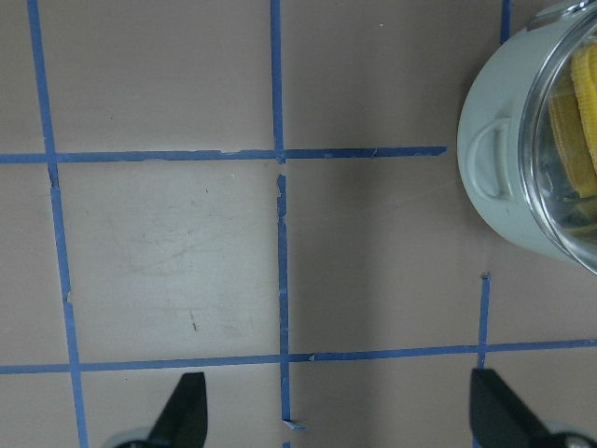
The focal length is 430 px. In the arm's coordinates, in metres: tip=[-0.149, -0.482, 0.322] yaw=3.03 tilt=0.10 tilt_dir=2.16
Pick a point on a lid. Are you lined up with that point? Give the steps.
Lid: pixel (558, 130)
Spot straight below the gripper: (293, 224)
Gap right in the image ~ 0.277 m
Gap up in the image ~ 0.100 m
Image right, in the arm's axes = (cos(yaw), sin(yaw)) = (cos(3.03), sin(3.03)) = (-0.994, 0.111)
Image up, in the arm's axes = (-sin(yaw), cos(yaw)) = (-0.111, -0.994)
Move = gap right * image right + gap up * image up = 0.277 * (-0.994, 0.111) + 0.100 * (-0.111, -0.994) = (-0.286, -0.069) m
New position = tip + move = (-0.149, -0.482) + (-0.286, -0.069) = (-0.435, -0.551) m
Distance to move = sqrt((-0.286)**2 + (-0.069)**2) = 0.294 m
Lined up (within 0.02 m)? 0.294 >= 0.02, so no
